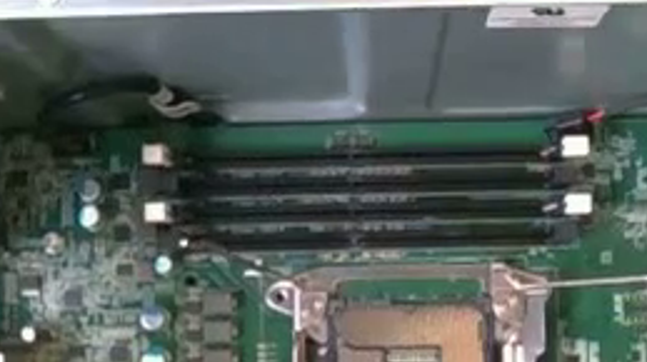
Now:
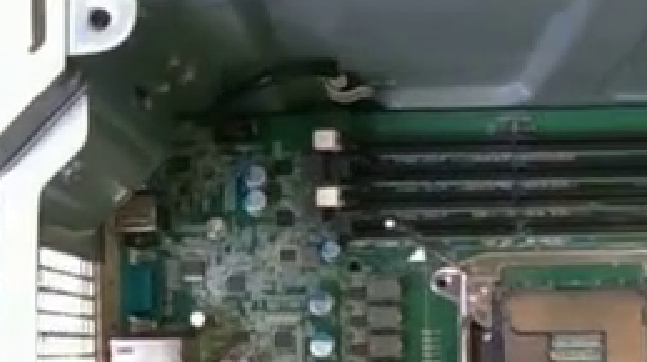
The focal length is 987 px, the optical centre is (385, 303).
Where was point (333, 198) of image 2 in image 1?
[161, 213]
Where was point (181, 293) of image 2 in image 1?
[18, 307]
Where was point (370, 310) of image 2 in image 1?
[206, 325]
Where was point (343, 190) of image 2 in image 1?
[173, 205]
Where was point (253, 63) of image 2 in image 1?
[60, 81]
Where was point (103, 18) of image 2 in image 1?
out of view
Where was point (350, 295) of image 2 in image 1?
[187, 310]
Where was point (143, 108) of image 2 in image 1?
out of view
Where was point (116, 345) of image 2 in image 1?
out of view
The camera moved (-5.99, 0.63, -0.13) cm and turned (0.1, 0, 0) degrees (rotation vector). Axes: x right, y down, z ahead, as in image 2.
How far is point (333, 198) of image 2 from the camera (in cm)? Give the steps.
Match in image 1: (161, 213)
Lens distortion: small
With the camera's turn undone = (161, 213) rotated by (-0.1, 0, 0) degrees = (161, 215)
Shift in x = 161 − 333 = -172 px
Pixels from centre = 161 − 385 = -224 px
Depth = (focal length × move right − pixels from centre × move ahead) / shift = (987 × (-5.99) − (-224) × (-0.13)) / (-172) = (-5912.13 − 29.12) / (-172) = -5941.25 / (-172) = 34.5 cm
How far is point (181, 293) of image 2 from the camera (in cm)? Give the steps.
Match in image 1: (18, 307)
Lens distortion: small
With the camera's turn undone = (18, 307) rotated by (-0.1, 0, 0) degrees = (18, 309)
Shift in x = 18 − 181 = -163 px
Pixels from centre = 18 − 385 = -367 px
Depth = (focal length × move right − pixels from centre × move ahead) / shift = (987 × (-5.99) − (-367) × (-0.13)) / (-163) = (-5912.13 − 47.71) / (-163) = -5959.84 / (-163) = 36.6 cm
